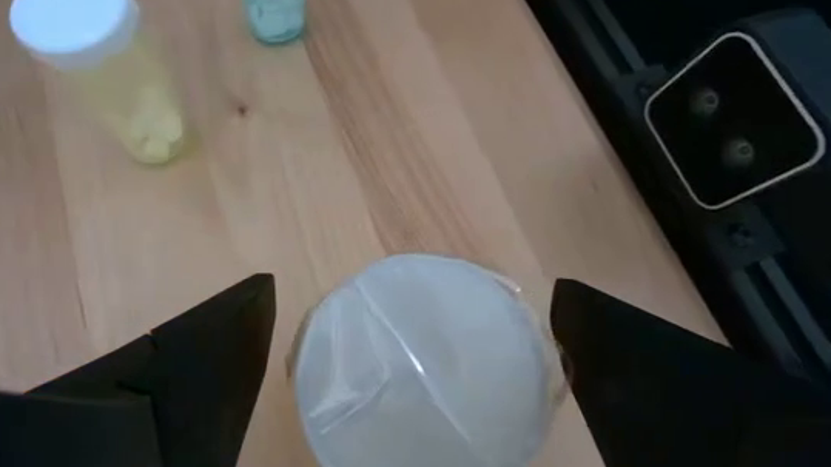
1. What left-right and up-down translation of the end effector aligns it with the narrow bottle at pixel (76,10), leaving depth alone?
Shift 8.1 cm left and 6.1 cm up.
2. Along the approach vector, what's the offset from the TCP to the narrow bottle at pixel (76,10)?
Looks like 3.2 cm.
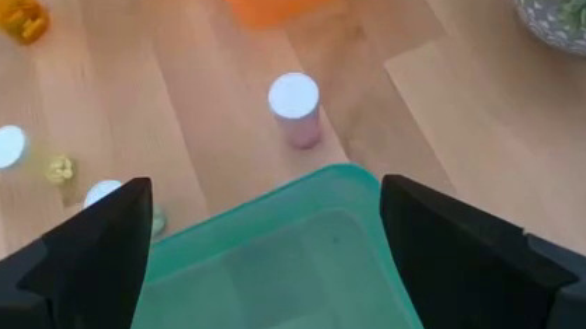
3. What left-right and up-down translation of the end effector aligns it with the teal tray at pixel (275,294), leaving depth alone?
Shift 1.5 cm right and 13.2 cm down.
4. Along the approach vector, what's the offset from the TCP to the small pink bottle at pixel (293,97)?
Looks like 13.1 cm.
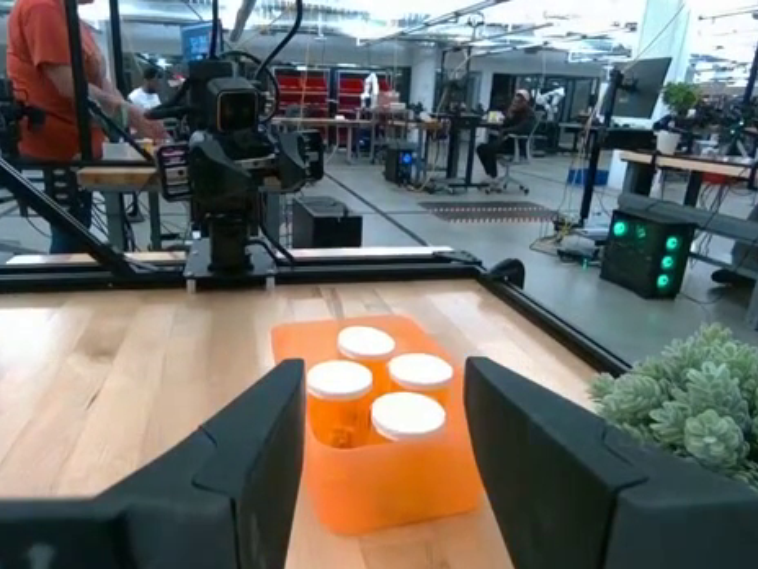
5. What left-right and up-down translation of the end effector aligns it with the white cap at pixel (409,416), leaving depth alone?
Shift 2.9 cm right and 13.1 cm down.
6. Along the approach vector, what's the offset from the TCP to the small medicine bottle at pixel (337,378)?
Looks like 23.3 cm.
